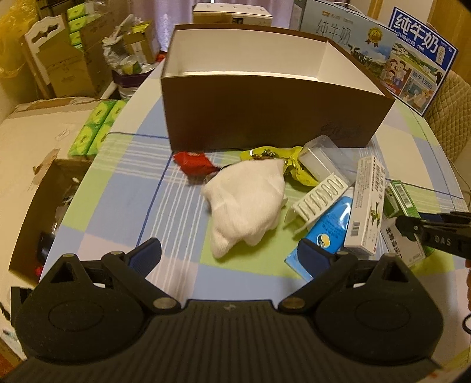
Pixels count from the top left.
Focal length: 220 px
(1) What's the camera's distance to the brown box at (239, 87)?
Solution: around 8.9 inches
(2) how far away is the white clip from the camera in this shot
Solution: around 8.8 inches
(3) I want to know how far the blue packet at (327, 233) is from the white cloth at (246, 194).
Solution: around 4.7 inches
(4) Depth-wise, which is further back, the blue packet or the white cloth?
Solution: the blue packet
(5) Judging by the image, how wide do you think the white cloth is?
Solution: around 2.8 inches
